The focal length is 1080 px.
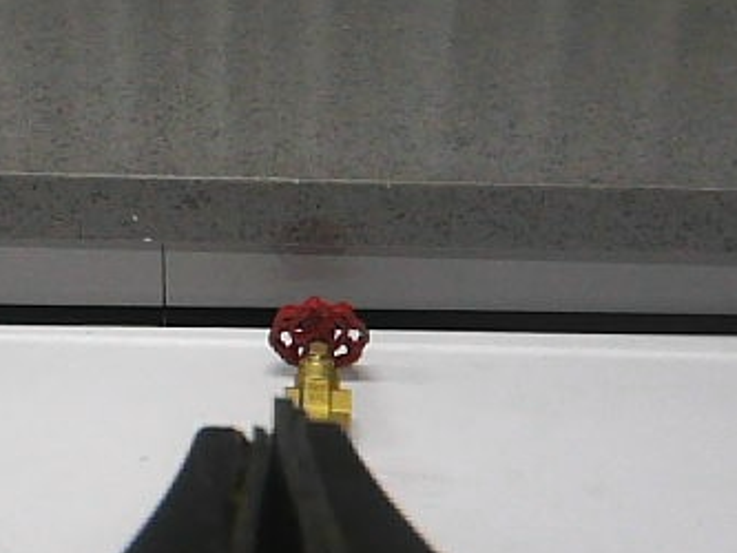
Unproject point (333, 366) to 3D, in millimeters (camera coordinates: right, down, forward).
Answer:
(-18, 46, 556)

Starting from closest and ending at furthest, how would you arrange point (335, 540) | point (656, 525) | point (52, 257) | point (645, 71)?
1. point (335, 540)
2. point (656, 525)
3. point (52, 257)
4. point (645, 71)

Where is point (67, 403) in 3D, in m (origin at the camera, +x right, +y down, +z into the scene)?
(-0.152, 0.065, 0.540)

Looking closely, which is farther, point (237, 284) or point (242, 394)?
point (237, 284)

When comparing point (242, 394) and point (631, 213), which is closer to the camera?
point (242, 394)

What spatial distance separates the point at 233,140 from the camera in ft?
2.00

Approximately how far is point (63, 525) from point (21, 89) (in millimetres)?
309

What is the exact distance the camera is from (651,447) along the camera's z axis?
544 millimetres

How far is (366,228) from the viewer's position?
588 millimetres

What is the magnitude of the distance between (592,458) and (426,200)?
15.5cm

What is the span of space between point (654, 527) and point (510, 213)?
6.98 inches

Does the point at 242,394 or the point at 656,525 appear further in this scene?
the point at 242,394

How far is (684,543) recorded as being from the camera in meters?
0.49

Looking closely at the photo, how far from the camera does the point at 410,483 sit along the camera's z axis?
51.0cm

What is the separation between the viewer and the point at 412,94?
69.2cm

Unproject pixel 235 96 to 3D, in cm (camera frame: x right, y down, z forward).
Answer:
(-8.3, -11.3, 67.2)

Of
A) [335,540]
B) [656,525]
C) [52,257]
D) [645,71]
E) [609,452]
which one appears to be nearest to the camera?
[335,540]

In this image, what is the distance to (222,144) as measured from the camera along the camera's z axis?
1.978 feet

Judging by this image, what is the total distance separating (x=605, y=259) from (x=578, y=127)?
0.09m

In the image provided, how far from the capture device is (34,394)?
545mm

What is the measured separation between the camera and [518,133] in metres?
0.64

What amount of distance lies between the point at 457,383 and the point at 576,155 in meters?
0.15

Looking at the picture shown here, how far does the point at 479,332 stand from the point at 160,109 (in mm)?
232
